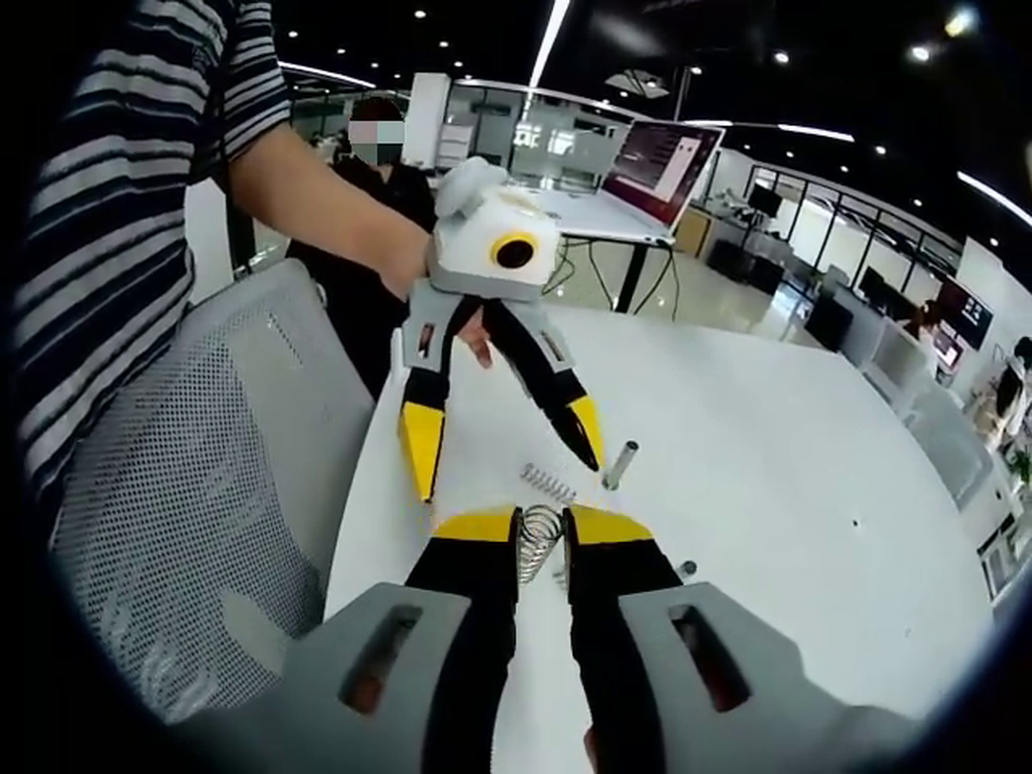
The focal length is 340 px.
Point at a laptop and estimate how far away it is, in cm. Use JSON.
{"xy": [639, 202], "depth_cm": 65.4}
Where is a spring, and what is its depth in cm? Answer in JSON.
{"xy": [539, 479], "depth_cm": 30.6}
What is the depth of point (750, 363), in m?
0.623
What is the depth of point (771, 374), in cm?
60.6
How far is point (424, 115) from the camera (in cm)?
357.4
